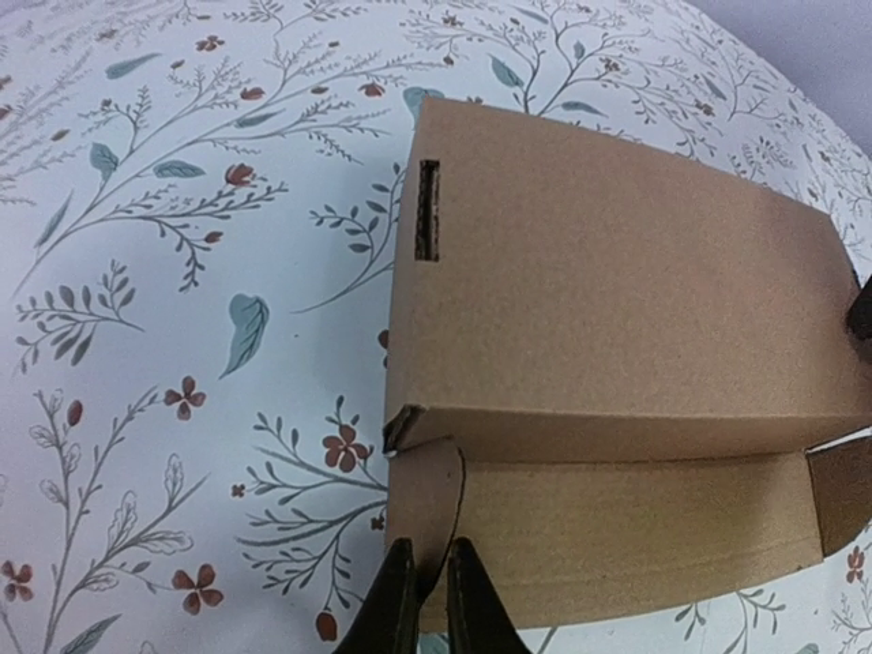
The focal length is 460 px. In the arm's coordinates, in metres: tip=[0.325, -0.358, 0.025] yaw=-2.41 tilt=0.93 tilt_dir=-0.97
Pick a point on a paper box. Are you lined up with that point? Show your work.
Paper box: at (624, 361)
Where the gripper would land, going straight down: (433, 559)
Gap right in the picture ≈ 0.035 m
Gap up in the picture ≈ 0.039 m
Picture right, in the arm's axes = (cos(yaw), sin(yaw)) = (cos(-2.41), sin(-2.41)) = (-0.744, -0.668)
Picture up, in the arm's axes = (-sin(yaw), cos(yaw)) = (0.668, -0.744)
Move = gap right × picture right + gap up × picture up = 0.035 × (-0.744, -0.668) + 0.039 × (0.668, -0.744) = (0.000, -0.052) m
Target = tip + move = (0.325, -0.358) + (0.000, -0.052) = (0.325, -0.410) m
Distance to move = √(0.000² + (-0.052)²) = 0.052 m
Lined up (within 0.02 m)? 0.052 ≥ 0.02, so no
